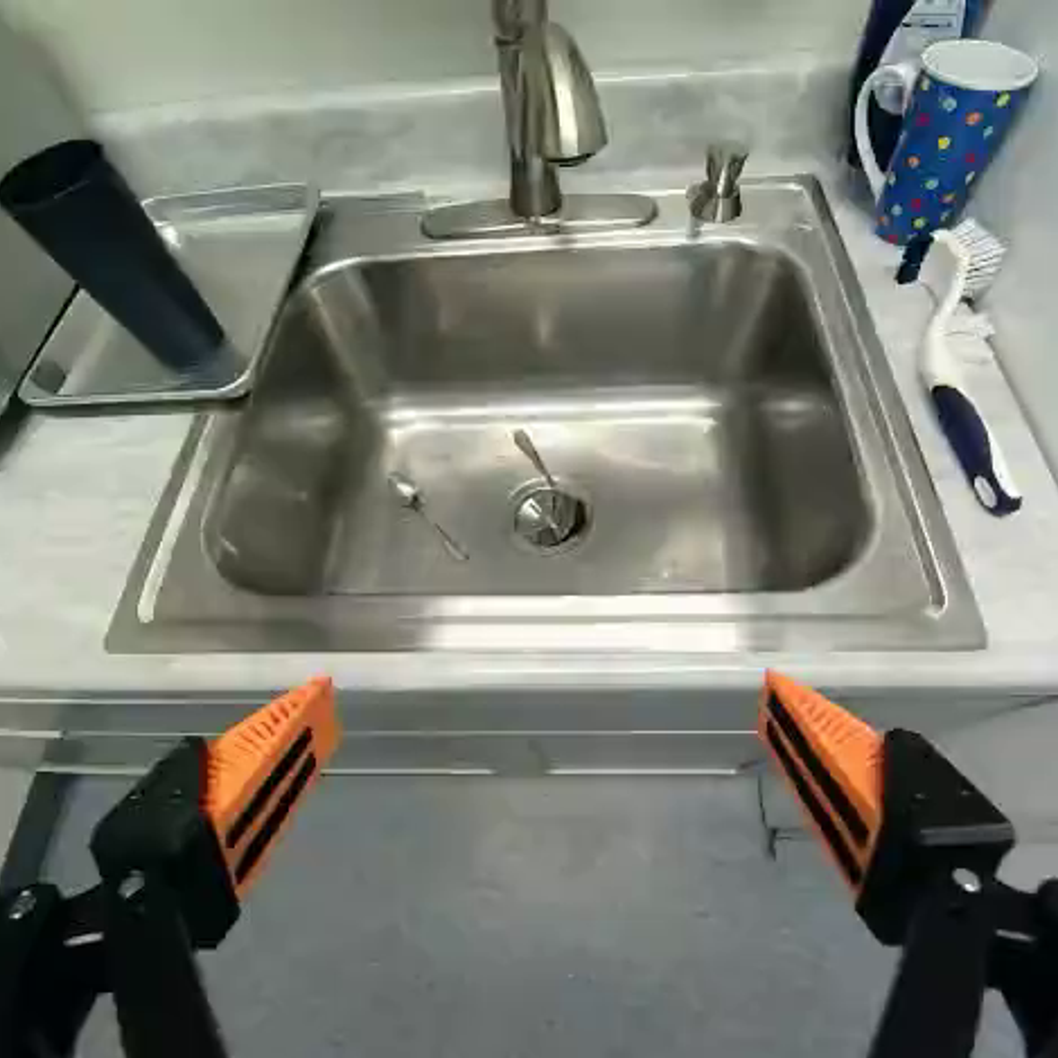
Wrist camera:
(1) If this image were split down the middle into two tiles, which tile would hold the dotted blue mug, left or right?
Solution: right
(2) Two claims: the dark tumbler-like cup is to the left of the faucet, or the dark tumbler-like cup is to the right of the faucet, from the camera's view. Which direction appears in the false claim: left or right?
Solution: right
(3) In a Cartesian frame with y pointing up over the image, would subtracting the y of the dark tumbler-like cup from the y of the dotted blue mug give a negative or positive number?
Solution: positive
(4) Explaining to a person looking back at the camera: is the dotted blue mug on their right or left relative to the faucet?
Solution: left
(5) If this photo were printed as a transparency, would the dark tumbler-like cup appear on the right or left when viewed face-up?
Solution: left
